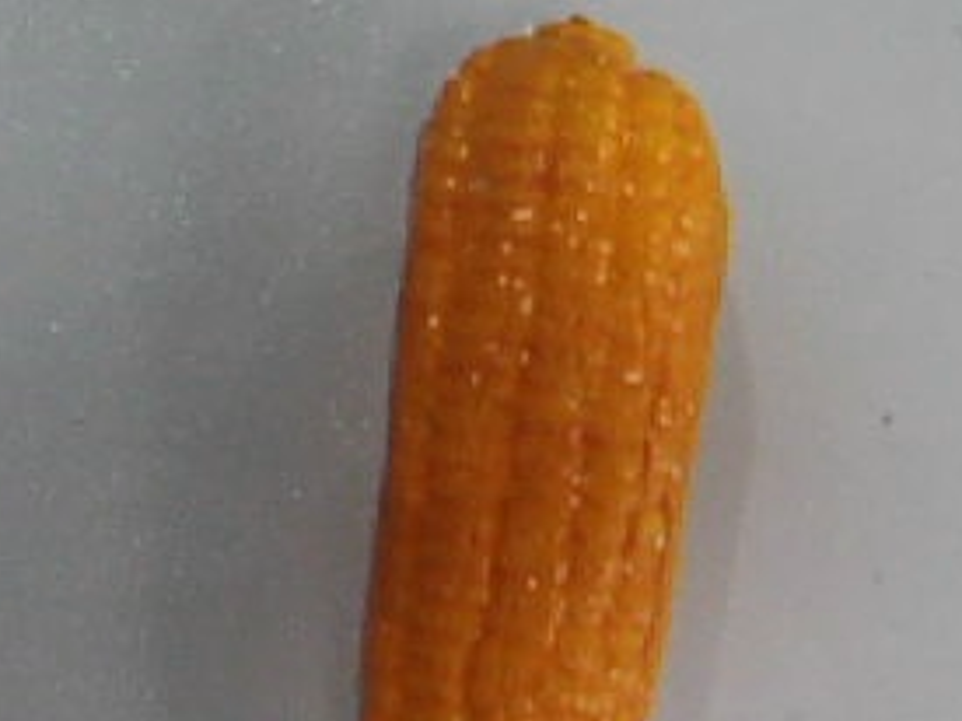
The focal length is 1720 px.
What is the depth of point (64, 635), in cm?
26.3
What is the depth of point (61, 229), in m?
0.272
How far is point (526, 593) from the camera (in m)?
0.224
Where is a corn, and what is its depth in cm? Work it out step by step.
Position in the image: (571, 218)
Edge pixels: (382, 509), (681, 545)
Span in pixels = √((681 − 382)² + (545 − 509)²) = 301 px
Physical span ≈ 4.1 cm
Depth = focal length × physical span ÷ span in pixels = 1720 × 4.1 ÷ 301 = 23.4 cm
